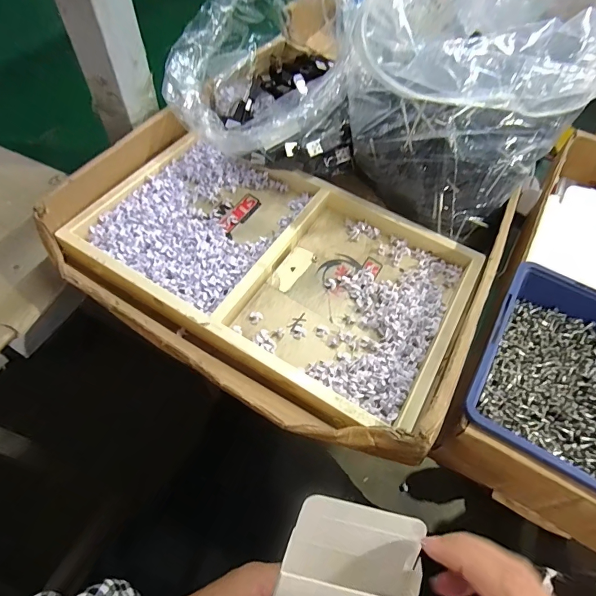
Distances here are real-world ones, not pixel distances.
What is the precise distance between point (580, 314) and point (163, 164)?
0.391 m

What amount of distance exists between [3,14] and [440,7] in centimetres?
112.9

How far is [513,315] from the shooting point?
0.300 m

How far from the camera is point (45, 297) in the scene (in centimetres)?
32.9

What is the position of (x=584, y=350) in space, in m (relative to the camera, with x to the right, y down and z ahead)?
(0.215, 0.039, 0.290)

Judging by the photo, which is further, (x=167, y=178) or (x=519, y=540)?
(x=519, y=540)

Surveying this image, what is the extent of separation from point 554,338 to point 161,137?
39.4 cm

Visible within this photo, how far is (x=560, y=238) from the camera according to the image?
0.385 metres

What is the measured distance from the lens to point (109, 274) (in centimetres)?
32.3

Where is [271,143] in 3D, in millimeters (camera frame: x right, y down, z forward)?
(-25, -147, 368)

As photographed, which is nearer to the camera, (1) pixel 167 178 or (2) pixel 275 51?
(1) pixel 167 178

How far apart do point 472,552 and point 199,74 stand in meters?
0.441

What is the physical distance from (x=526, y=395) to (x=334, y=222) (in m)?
0.221

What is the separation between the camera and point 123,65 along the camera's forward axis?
0.324 meters

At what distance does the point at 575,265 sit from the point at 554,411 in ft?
0.557

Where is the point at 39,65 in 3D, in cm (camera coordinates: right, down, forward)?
(-39.3, -35.3, 58.6)

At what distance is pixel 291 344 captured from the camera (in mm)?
310

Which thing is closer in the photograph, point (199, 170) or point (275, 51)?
point (199, 170)

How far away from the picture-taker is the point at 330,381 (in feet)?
0.951

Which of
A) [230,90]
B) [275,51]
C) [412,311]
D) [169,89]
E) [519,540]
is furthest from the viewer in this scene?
[519,540]

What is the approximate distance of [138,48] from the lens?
1.087ft

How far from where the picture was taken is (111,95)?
1.138 feet

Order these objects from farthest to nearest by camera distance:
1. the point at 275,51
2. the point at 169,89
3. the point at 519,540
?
the point at 519,540
the point at 275,51
the point at 169,89
